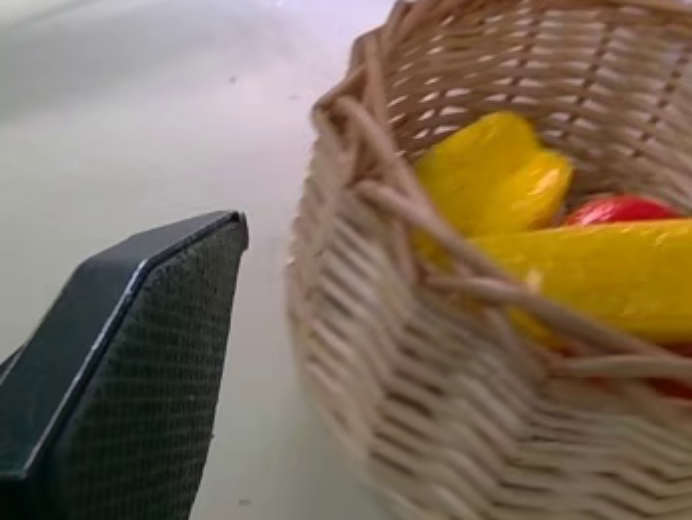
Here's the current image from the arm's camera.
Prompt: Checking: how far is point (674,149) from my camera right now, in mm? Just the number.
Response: 310

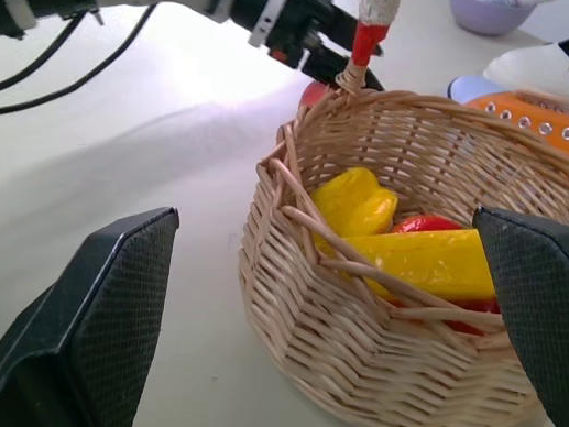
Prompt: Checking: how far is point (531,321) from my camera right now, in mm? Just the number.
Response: 79

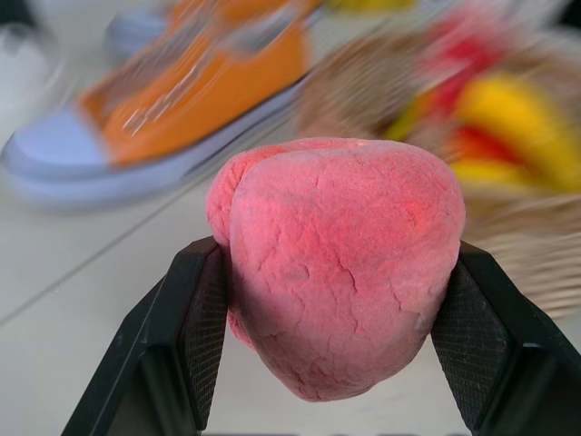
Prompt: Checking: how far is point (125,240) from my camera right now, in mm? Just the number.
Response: 221

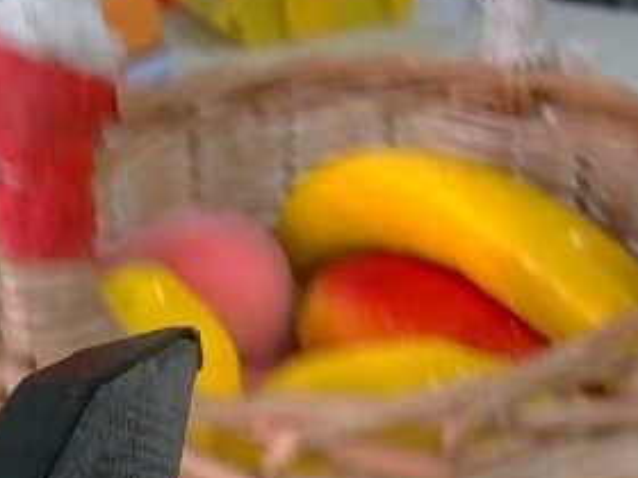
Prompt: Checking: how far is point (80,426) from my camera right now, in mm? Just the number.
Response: 73

